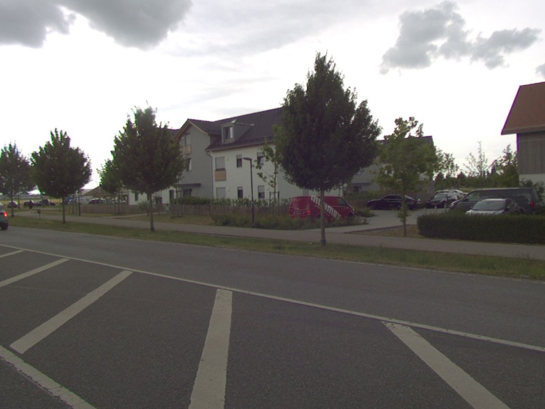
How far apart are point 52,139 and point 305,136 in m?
24.4

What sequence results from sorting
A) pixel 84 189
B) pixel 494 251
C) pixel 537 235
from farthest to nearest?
pixel 84 189
pixel 537 235
pixel 494 251

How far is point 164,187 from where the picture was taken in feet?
77.0

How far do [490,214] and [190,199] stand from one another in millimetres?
29688

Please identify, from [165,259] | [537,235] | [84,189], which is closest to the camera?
[165,259]

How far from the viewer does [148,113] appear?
77.6 ft

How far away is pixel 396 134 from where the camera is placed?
2103 centimetres

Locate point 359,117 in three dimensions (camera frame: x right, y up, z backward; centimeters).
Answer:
(310, 304, -1528)

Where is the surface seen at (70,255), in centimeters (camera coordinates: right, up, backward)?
(-566, -137, -1198)

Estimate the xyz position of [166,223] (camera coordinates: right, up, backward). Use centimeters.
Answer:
(-800, -140, -3211)

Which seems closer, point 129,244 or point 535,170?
point 129,244

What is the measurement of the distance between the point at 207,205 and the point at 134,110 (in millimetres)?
14313

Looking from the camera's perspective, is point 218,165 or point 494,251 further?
point 218,165

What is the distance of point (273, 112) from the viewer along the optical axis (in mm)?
42602

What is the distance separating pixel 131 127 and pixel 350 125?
1371cm

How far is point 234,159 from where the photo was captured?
40.1 metres

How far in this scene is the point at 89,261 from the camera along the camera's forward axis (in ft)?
35.2

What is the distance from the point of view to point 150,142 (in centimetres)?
2321

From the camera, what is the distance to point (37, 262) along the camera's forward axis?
10692 millimetres

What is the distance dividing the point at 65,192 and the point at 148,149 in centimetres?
1294

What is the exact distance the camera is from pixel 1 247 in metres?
14.5

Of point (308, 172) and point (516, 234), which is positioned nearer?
point (308, 172)

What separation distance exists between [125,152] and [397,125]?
14283 millimetres
